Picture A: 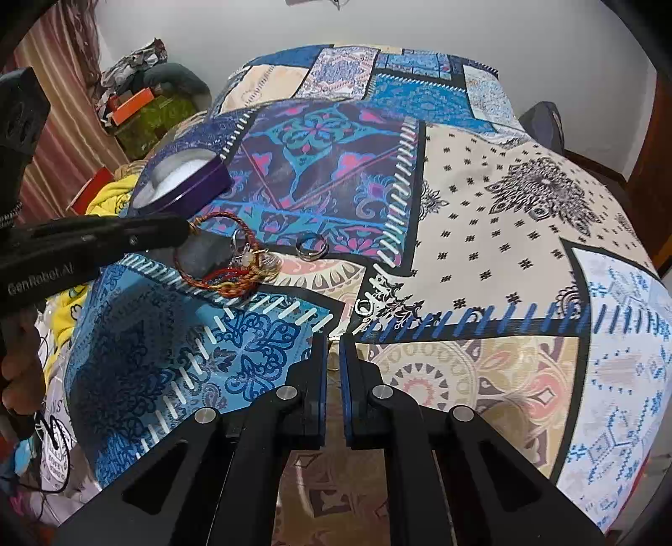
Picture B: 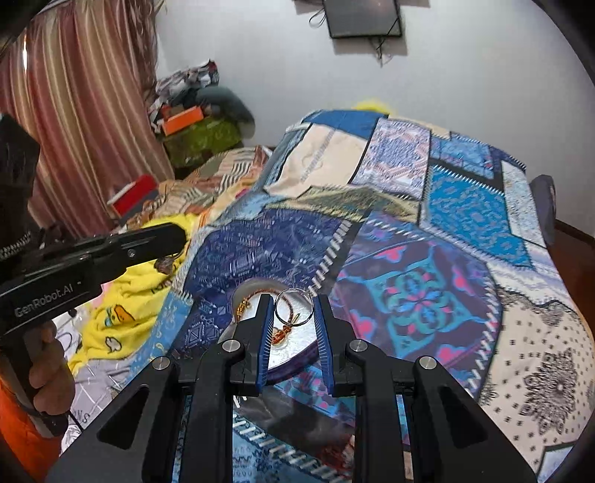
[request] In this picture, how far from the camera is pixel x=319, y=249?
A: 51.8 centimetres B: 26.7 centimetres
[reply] B
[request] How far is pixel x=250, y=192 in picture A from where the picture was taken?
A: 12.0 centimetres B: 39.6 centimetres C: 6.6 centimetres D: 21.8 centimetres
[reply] D
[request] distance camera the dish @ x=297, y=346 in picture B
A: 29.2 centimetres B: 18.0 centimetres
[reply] B
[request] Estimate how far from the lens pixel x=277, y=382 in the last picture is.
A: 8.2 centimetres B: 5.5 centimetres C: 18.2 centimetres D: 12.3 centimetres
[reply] C
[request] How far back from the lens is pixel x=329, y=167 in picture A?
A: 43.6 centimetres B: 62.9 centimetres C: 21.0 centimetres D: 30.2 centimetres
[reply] C
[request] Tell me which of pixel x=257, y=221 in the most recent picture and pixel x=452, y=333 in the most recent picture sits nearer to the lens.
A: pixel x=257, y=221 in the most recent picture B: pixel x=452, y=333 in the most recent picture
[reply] B
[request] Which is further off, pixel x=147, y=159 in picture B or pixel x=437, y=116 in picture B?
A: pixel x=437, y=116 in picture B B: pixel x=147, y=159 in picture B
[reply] B
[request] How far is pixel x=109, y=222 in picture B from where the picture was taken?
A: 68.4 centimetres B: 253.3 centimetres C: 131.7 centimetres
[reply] C
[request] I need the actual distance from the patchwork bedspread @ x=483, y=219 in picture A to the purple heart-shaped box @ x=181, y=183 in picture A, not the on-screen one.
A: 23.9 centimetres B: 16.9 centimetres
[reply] A
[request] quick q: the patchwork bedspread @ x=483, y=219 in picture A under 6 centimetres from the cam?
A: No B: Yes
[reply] A
